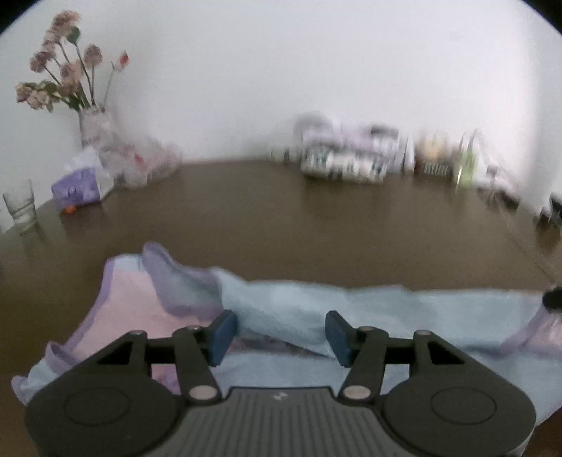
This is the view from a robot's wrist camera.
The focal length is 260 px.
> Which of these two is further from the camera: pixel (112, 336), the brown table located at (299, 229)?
the brown table located at (299, 229)
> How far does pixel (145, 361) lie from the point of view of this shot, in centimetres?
about 8cm
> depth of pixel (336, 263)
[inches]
about 11in
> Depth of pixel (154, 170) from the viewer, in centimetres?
about 56cm
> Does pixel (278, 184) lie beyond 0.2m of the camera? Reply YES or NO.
YES
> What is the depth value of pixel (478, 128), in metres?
about 0.57m
